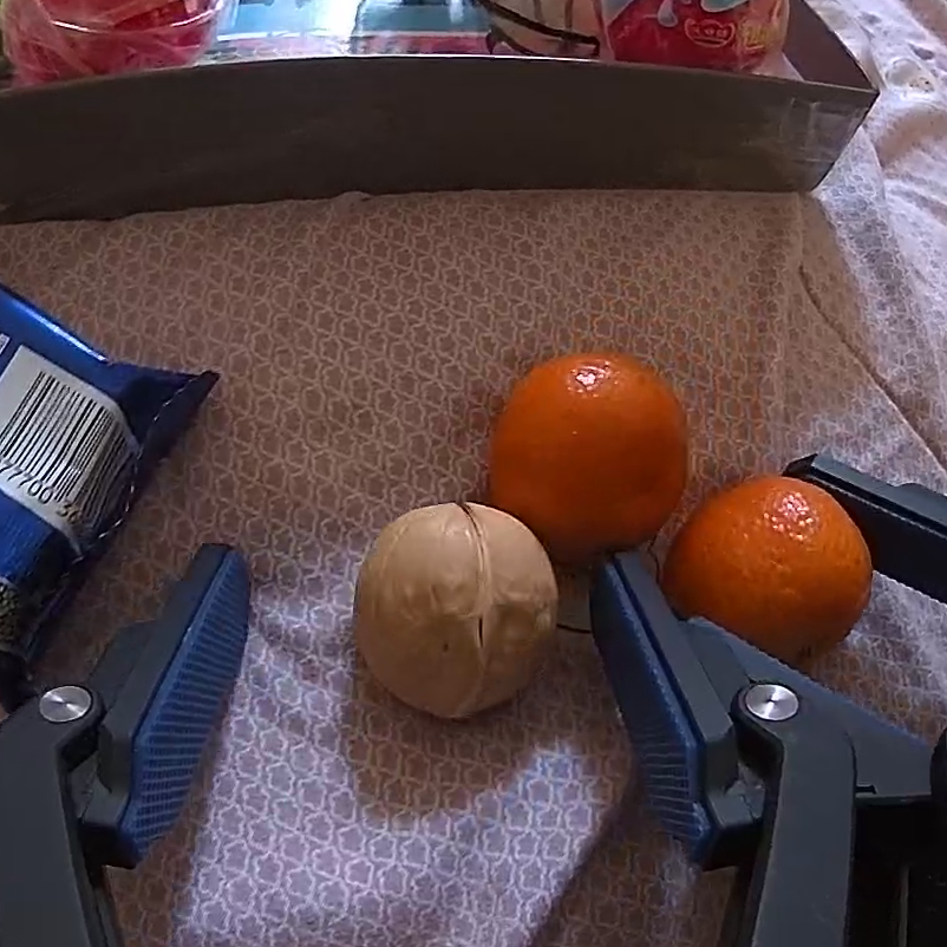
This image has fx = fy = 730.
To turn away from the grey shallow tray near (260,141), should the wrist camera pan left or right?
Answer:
Right.
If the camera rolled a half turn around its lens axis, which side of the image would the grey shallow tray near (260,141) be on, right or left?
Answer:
Right.
